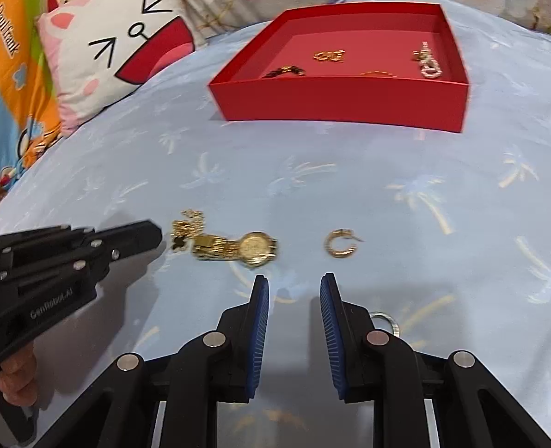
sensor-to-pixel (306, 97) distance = 9.1 inches
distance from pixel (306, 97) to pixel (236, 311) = 7.9 inches
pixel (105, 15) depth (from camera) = 15.6 inches
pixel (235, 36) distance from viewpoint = 19.0 inches
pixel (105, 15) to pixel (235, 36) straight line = 11.7 inches
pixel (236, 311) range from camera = 3.9 inches
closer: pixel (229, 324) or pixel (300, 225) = pixel (229, 324)
